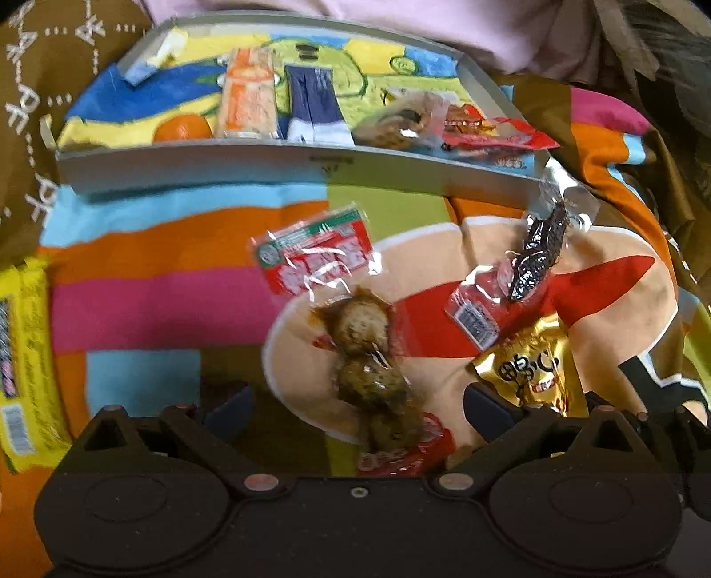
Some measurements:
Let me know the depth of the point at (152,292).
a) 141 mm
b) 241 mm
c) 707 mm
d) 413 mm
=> a
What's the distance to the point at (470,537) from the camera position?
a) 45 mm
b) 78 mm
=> a
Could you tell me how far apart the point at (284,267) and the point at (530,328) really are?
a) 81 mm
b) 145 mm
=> b
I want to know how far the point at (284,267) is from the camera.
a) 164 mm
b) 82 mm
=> a
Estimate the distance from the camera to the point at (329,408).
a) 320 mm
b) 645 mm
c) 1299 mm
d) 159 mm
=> d
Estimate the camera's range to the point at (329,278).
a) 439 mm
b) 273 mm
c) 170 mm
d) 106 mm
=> c
